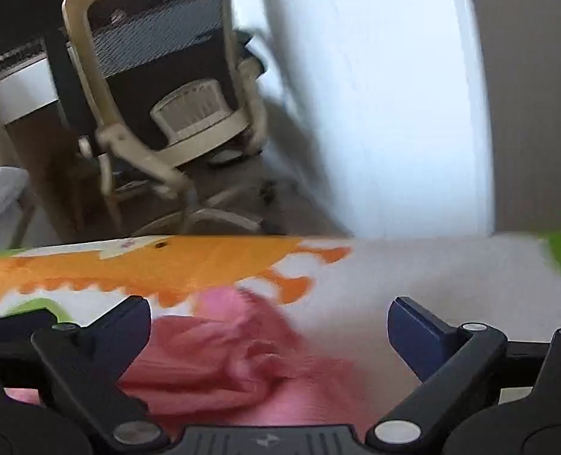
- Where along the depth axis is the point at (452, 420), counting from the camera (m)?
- Somewhere near 0.066 meters.
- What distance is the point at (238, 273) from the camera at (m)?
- It's 0.359 meters away.
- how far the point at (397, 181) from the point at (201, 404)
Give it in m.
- 0.721 meters or so.
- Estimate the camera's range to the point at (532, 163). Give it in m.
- Maybe 0.589 meters.
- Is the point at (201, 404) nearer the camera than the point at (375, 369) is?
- Yes.
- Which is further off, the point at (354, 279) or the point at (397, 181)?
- The point at (397, 181), by depth.
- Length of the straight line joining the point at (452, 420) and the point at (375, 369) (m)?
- Roughly 0.192 meters in a straight line.
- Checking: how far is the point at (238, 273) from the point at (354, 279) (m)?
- 0.098 meters
